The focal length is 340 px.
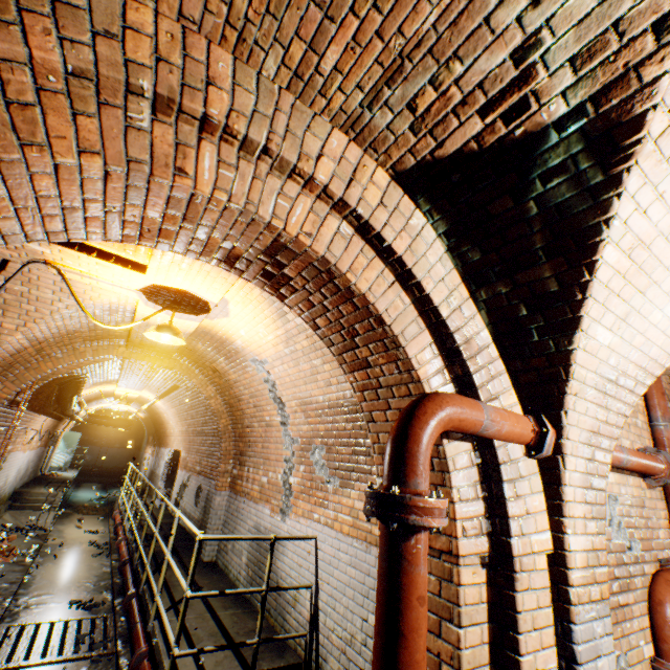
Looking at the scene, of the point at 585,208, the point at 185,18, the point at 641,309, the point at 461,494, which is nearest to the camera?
the point at 185,18

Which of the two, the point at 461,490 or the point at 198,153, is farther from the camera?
the point at 461,490

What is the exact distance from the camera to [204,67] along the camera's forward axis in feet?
5.02

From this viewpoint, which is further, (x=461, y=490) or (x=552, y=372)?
(x=552, y=372)

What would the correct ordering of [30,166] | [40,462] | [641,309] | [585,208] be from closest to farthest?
[30,166] < [585,208] < [641,309] < [40,462]

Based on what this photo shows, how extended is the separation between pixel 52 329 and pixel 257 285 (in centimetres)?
441

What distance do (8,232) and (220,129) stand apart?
3.64 ft

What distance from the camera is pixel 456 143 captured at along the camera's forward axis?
1870 millimetres

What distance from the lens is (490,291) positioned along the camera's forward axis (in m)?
2.29

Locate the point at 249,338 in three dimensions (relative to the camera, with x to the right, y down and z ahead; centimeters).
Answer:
(-124, 5, 486)

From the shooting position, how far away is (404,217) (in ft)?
6.84

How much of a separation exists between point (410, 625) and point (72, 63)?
2.52 m

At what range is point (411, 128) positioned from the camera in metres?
1.90

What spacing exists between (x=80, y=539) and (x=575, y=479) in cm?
1369

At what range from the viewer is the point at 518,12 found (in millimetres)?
1388

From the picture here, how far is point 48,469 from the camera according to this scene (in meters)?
17.0

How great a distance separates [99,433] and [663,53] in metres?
31.6

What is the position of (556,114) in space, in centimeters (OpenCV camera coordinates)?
(105, -104, 158)

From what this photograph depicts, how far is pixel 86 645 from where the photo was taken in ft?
17.1

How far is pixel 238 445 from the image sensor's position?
23.6 feet

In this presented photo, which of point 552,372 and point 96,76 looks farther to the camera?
point 552,372

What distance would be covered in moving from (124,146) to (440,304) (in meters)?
1.79

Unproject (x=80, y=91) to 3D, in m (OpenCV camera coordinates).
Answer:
(-1.02, -0.97, 1.33)
